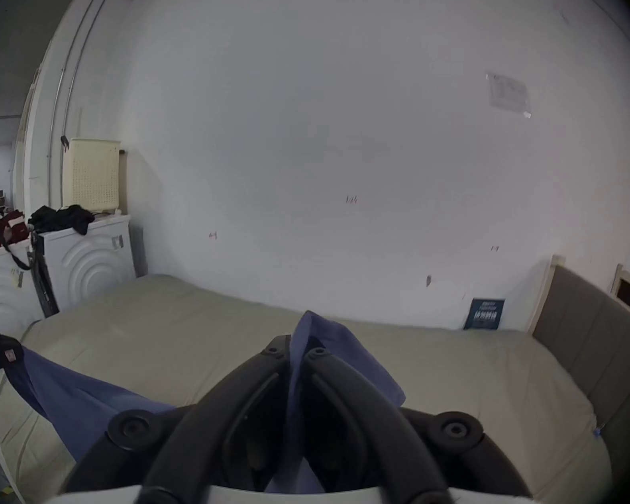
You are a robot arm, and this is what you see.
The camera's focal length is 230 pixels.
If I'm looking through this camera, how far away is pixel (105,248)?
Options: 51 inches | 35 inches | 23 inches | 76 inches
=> 35 inches
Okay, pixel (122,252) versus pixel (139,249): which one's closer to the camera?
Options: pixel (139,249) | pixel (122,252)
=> pixel (122,252)
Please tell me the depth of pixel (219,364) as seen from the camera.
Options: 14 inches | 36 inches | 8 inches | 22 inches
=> 22 inches
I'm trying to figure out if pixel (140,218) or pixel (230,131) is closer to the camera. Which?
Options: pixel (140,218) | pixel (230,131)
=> pixel (230,131)
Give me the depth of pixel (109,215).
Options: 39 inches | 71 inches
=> 39 inches
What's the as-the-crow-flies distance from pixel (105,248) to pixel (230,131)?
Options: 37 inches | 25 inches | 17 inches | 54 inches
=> 37 inches
